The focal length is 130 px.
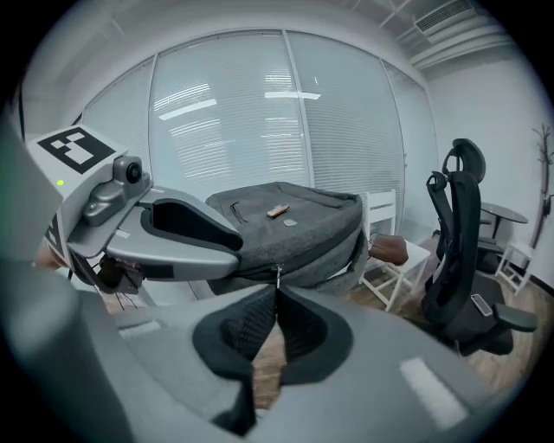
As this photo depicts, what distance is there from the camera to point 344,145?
855 mm

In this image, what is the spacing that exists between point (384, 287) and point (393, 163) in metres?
1.186

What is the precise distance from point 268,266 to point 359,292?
131.8 cm

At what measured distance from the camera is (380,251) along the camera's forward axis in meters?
0.760

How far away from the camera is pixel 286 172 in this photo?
2.781ft

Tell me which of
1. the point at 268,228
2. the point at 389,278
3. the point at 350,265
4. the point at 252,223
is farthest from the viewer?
the point at 389,278

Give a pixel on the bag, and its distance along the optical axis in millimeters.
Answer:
[289,221], 222 millimeters

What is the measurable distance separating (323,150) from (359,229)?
87.2 centimetres

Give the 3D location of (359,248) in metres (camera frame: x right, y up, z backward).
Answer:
(0.105, -0.036, -0.152)

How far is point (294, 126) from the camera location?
77.0cm

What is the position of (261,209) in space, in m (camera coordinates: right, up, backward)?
(-0.044, 0.030, -0.344)

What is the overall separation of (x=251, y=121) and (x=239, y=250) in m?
0.914

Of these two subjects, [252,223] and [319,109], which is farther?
[319,109]

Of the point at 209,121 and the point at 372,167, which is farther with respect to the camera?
the point at 372,167

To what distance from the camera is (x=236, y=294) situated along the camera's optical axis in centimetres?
8.4

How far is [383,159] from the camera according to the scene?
93.4 centimetres

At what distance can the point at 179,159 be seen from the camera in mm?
701

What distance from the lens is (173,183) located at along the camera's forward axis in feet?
2.406
